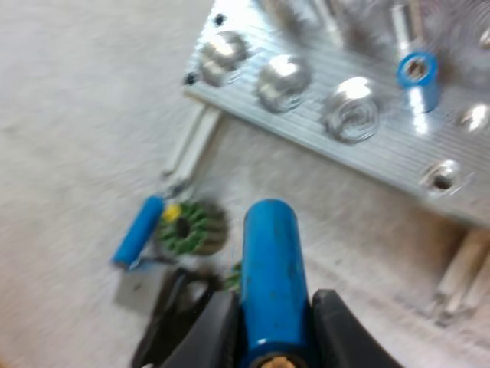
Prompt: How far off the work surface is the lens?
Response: 335 millimeters

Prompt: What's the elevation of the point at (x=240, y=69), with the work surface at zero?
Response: 51 millimeters

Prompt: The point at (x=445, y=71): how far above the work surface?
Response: 54 millimeters

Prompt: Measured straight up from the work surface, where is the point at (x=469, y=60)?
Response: 54 millimeters

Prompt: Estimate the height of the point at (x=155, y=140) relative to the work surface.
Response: 0 millimeters

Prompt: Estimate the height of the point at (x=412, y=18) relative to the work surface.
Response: 53 millimeters

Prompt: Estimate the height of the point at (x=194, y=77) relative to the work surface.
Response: 57 millimeters

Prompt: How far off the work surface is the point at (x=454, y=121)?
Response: 55 millimeters

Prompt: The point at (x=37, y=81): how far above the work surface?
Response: 0 millimeters

